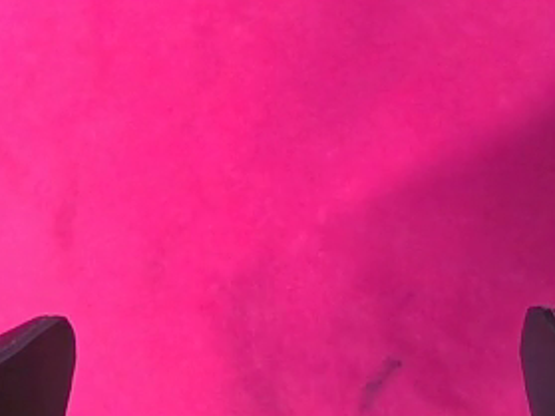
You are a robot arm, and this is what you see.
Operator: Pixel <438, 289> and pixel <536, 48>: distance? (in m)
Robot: That's roughly 0.066 m.
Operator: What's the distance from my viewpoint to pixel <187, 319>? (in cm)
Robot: I'd say 23.9 cm.
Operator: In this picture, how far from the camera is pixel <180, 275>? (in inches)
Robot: The camera is 9.3 in from pixel <180, 275>.
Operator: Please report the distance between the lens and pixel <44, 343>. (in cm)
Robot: It's 13.6 cm away.
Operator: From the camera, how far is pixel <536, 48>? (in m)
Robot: Somewhere near 0.185 m.
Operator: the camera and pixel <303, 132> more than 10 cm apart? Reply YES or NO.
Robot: YES
